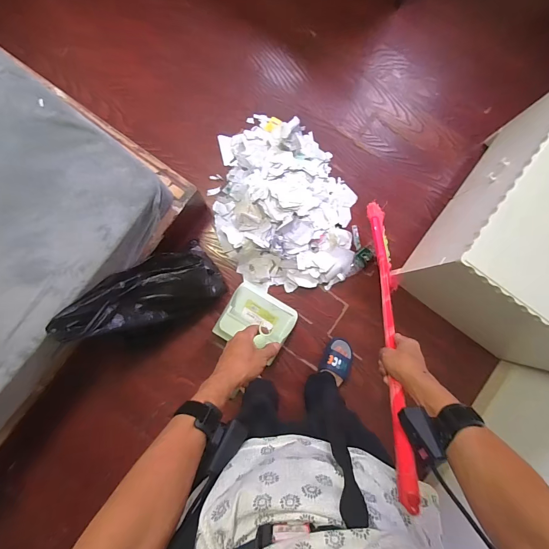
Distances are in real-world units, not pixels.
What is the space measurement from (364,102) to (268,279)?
0.91 m

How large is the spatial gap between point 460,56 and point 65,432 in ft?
9.50

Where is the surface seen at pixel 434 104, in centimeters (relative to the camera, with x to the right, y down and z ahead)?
(72.9, -77.3, 146.3)

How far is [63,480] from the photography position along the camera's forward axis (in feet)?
4.59

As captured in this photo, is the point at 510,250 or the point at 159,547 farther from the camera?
the point at 510,250

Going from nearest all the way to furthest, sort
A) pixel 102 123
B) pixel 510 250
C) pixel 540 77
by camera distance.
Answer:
pixel 102 123 < pixel 510 250 < pixel 540 77

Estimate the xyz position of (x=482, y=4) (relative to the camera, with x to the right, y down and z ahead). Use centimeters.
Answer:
(113.2, -146.5, 175.0)

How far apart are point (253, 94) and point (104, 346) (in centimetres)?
129.2

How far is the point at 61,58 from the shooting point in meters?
1.42

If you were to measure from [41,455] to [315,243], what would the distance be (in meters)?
1.44

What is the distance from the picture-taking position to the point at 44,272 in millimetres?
910

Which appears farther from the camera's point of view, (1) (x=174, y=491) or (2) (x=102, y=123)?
(2) (x=102, y=123)

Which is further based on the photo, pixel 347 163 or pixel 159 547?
pixel 347 163

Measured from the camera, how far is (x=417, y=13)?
1.97 metres

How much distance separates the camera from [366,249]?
1364 millimetres

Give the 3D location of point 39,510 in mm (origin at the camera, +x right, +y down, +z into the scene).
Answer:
(-992, 997, 1357)

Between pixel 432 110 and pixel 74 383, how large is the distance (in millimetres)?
1981

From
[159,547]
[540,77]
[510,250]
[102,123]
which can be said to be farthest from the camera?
[540,77]

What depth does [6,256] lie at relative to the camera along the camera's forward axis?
0.90 metres

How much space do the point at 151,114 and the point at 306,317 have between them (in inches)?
47.46

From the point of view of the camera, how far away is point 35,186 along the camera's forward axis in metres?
0.94

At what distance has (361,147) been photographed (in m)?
1.41

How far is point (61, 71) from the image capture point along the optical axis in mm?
1416
